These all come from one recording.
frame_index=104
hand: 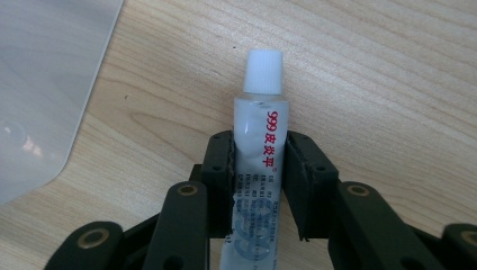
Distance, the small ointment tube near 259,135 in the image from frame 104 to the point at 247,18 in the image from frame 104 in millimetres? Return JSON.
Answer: {"result_mm": 55}
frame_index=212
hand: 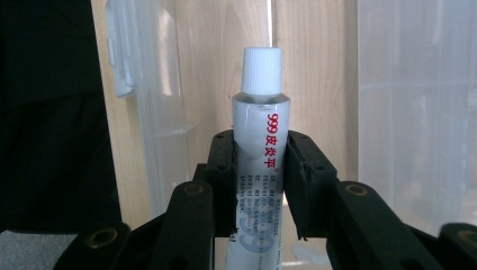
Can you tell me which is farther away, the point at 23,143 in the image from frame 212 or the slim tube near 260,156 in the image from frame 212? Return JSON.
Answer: {"result": "point at 23,143 in the image from frame 212"}
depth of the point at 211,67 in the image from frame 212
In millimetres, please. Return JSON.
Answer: {"result_mm": 238}
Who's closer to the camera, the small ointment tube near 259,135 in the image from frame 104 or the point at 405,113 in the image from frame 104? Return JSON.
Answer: {"result": "small ointment tube near 259,135 in the image from frame 104"}
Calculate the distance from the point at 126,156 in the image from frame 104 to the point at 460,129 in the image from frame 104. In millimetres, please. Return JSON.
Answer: {"result_mm": 155}
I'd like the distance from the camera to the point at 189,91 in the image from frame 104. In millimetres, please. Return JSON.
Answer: {"result_mm": 113}
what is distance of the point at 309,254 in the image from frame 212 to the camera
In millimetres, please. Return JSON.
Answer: {"result_mm": 267}
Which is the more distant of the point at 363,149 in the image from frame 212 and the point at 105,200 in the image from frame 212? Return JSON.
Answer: {"result": "point at 105,200 in the image from frame 212"}
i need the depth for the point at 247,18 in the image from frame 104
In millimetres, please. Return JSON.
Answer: {"result_mm": 106}
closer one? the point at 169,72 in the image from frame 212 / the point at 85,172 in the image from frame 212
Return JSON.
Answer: {"result": "point at 169,72 in the image from frame 212"}
